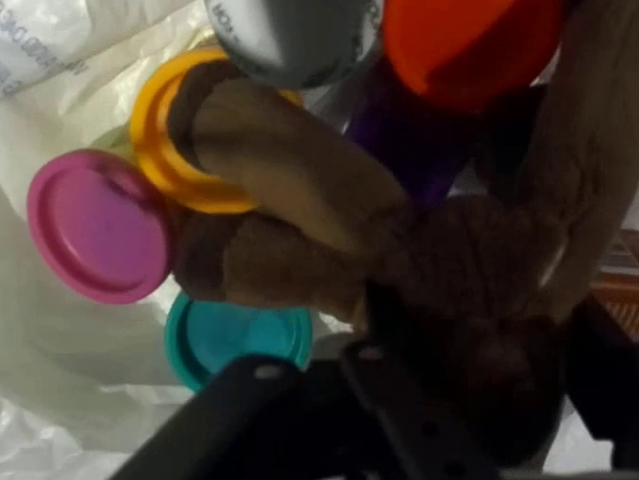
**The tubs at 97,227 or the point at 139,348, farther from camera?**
The point at 139,348 is the more distant one.

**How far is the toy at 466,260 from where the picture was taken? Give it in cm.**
Roughly 13.5cm.

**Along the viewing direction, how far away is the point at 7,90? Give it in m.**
0.202m.

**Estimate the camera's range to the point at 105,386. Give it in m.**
Estimated at 0.283m.

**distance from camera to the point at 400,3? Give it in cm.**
The depth is 16.7cm.

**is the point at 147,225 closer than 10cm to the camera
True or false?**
False

